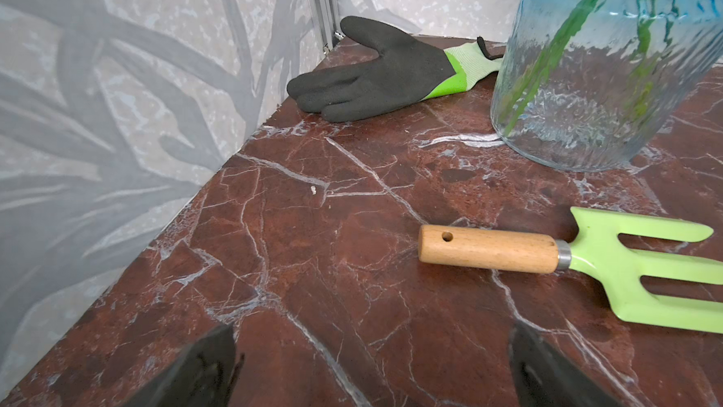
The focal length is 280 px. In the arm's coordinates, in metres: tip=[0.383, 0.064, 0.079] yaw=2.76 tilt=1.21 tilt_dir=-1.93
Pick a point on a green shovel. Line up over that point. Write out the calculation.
Green shovel: at (506, 250)
Going straight down, the gripper lands at: (379, 378)
Gap right in the picture ≈ 0.078 m
Gap up in the picture ≈ 0.054 m
Picture right, in the arm's axes = (cos(yaw), sin(yaw)) = (cos(2.76), sin(2.76)) = (-0.928, 0.372)
Picture up, in the arm's axes = (-sin(yaw), cos(yaw)) = (-0.372, -0.928)
Move = gap right × picture right + gap up × picture up = 0.078 × (-0.928, 0.372) + 0.054 × (-0.372, -0.928) = (-0.092, -0.021) m
Target = tip + move = (0.383, 0.064) + (-0.092, -0.021) = (0.291, 0.043) m
Distance to move = √((-0.092)² + (-0.021)²) = 0.094 m
Already lined up (within 0.02 m)? 0.094 ≥ 0.02, so no
